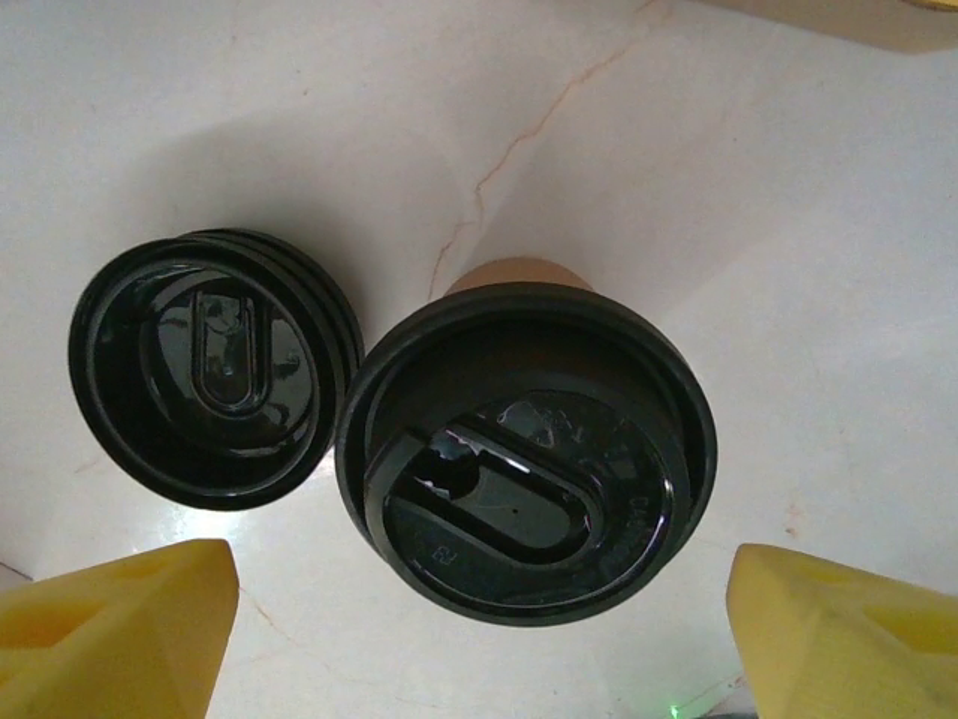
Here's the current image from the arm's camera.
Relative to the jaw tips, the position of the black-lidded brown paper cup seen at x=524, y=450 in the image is higher.
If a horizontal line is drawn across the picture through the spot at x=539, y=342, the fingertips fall below it.
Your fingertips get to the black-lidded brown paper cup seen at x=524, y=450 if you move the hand 0 inches to the right, 0 inches up and 1 inch forward.
